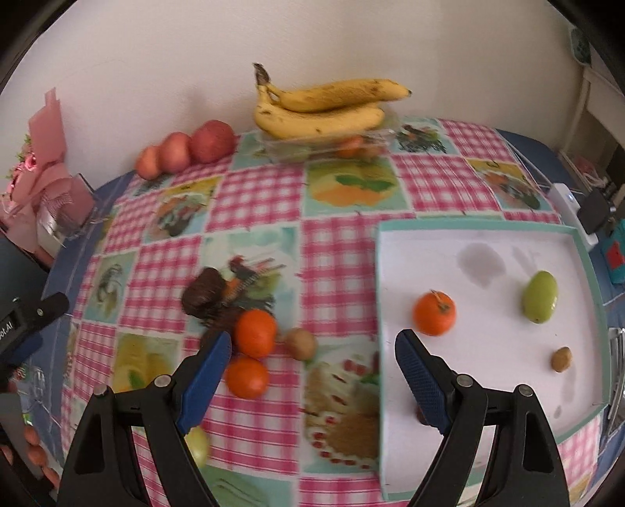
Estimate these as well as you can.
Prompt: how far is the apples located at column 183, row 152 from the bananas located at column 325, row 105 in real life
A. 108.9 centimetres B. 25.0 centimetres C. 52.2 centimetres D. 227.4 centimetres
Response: B

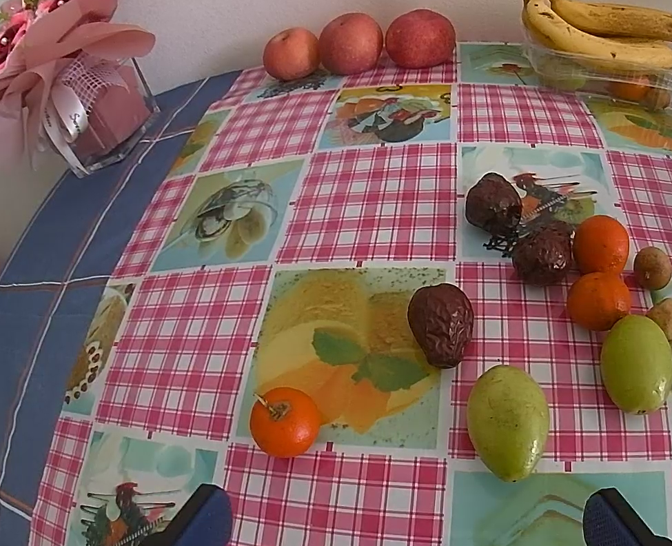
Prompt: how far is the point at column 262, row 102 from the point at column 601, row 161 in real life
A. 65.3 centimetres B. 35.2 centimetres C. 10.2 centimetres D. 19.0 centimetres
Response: B

